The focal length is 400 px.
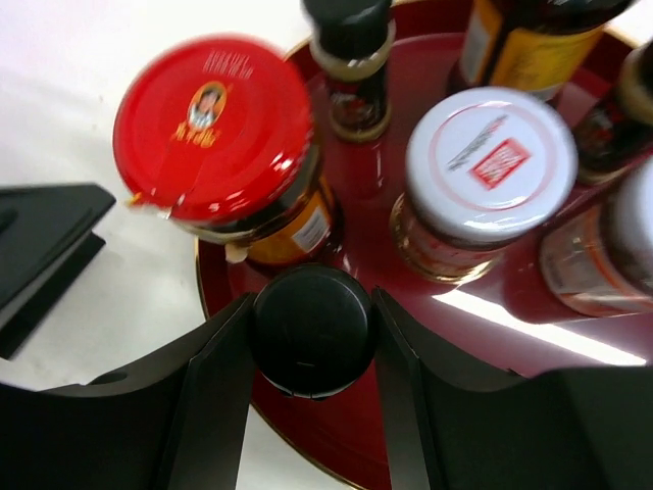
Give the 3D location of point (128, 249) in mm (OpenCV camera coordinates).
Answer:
(-136, 1, 271)

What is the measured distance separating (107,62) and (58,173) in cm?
9.6

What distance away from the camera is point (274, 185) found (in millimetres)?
121

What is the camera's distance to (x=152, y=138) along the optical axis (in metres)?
0.125

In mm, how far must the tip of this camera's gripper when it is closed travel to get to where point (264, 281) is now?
106

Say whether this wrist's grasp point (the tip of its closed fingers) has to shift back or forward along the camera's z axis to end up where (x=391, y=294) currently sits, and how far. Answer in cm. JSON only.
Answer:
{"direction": "forward", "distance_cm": 9.1}

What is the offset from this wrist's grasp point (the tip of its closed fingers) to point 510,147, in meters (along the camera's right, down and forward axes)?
(0.075, -0.058, 0.004)

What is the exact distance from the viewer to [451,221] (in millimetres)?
150

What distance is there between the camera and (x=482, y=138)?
0.510 feet

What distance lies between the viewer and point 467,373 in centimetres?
7.3

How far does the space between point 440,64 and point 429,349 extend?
0.794ft

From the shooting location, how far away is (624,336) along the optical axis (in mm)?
218

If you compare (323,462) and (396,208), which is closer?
(323,462)

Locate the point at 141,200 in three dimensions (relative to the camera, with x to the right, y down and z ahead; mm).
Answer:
(-57, -15, 121)

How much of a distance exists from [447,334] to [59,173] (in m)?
0.294

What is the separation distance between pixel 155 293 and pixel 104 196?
102 millimetres

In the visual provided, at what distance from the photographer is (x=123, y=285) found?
0.872ft

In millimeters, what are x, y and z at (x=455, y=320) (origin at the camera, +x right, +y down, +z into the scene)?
(74, 41, 232)

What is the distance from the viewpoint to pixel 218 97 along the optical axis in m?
0.126

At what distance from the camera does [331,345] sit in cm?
12.3

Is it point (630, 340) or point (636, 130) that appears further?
point (630, 340)

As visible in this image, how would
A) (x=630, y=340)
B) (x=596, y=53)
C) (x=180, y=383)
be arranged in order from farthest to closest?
(x=596, y=53) → (x=630, y=340) → (x=180, y=383)

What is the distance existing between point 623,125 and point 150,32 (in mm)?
328

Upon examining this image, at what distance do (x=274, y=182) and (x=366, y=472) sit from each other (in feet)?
0.540

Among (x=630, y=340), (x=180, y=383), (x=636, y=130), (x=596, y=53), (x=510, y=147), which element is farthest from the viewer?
(x=596, y=53)

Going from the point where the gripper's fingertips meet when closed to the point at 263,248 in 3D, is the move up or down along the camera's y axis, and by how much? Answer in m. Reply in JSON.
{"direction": "up", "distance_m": 0.019}
